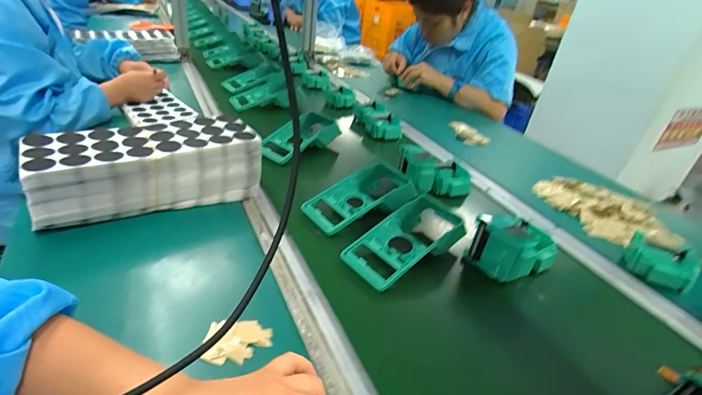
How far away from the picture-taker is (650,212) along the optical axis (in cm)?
72.9

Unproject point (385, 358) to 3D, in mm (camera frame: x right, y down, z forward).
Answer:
(44, 207, 489)

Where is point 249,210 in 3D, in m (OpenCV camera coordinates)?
(-0.160, 0.020, 0.583)

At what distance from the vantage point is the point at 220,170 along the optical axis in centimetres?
56.6

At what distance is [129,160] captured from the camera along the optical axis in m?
0.488

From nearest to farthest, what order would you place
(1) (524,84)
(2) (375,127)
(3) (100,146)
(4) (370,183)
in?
1. (3) (100,146)
2. (4) (370,183)
3. (2) (375,127)
4. (1) (524,84)

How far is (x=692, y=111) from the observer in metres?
1.355

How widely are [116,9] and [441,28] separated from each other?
1752 mm

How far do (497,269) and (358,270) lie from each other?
188mm

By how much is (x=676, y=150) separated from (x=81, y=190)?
1799 millimetres

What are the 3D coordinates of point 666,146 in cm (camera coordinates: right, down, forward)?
(110.2, -17.7, 140.2)

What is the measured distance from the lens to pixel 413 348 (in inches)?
19.15

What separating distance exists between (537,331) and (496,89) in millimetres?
853

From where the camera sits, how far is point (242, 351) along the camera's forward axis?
1.215 ft

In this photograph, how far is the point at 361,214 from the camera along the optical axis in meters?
0.593

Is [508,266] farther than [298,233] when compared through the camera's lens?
No

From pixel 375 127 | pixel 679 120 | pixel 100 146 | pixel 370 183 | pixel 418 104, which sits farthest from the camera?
pixel 679 120

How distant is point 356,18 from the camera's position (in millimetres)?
2142

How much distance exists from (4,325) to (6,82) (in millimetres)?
575

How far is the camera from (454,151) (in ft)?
3.137

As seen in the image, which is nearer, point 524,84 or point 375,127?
point 375,127

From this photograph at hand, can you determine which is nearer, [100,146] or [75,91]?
[100,146]

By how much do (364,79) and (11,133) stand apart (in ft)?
3.330
